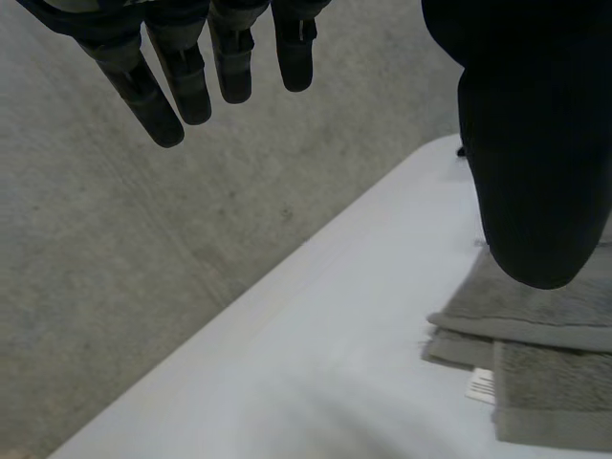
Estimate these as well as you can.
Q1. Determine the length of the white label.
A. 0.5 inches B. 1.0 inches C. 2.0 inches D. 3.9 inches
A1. B

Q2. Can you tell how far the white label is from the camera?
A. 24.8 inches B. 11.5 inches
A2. B

